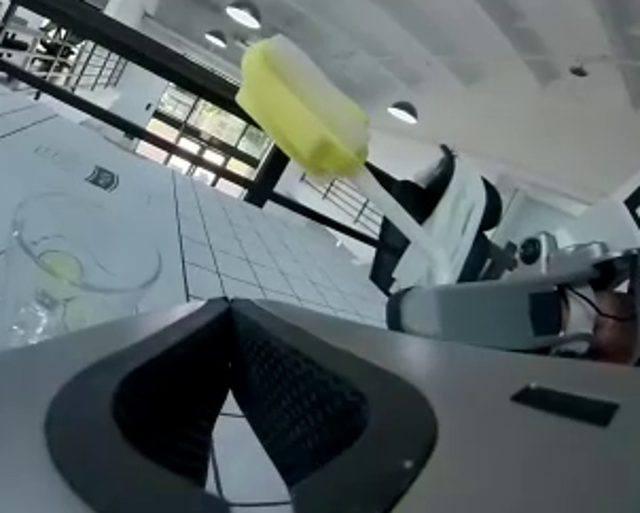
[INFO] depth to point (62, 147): 39cm
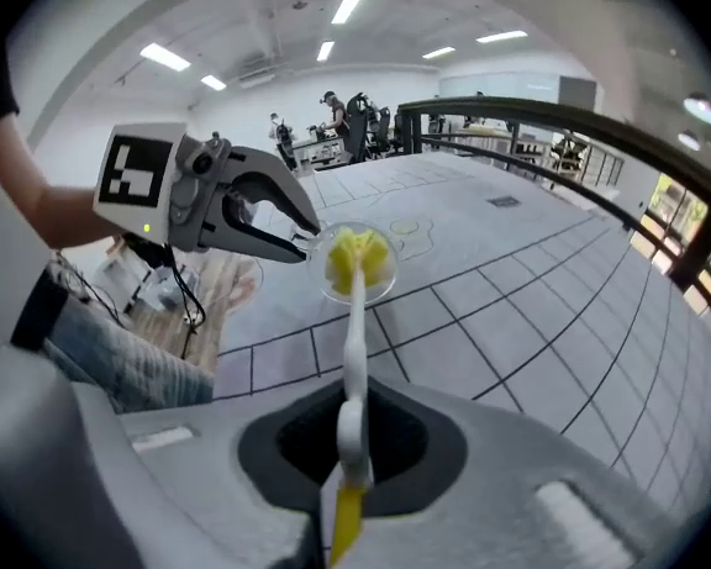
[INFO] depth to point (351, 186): 47cm
